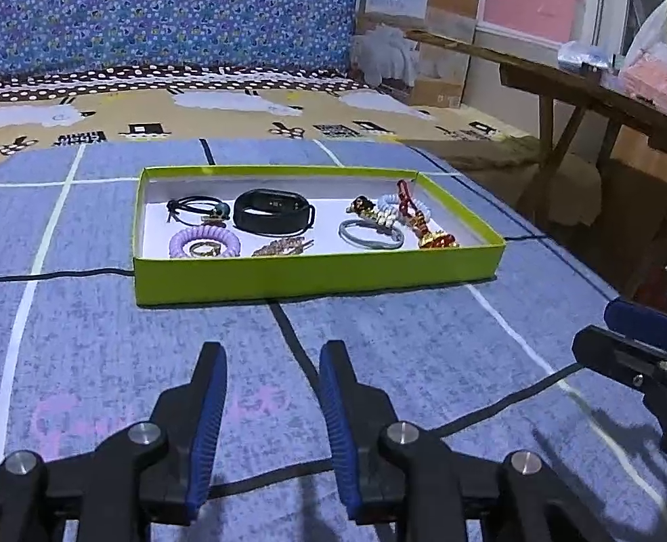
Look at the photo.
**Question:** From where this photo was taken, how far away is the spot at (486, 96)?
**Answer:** About 1.451 metres.

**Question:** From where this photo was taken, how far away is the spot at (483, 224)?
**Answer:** About 0.349 metres.

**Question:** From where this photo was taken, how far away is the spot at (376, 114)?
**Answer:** About 1.140 metres.

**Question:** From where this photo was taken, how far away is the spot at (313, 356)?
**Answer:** About 0.225 metres.

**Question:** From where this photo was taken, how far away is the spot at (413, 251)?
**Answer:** About 0.282 metres.

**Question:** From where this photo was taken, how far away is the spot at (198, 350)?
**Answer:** About 0.213 metres.

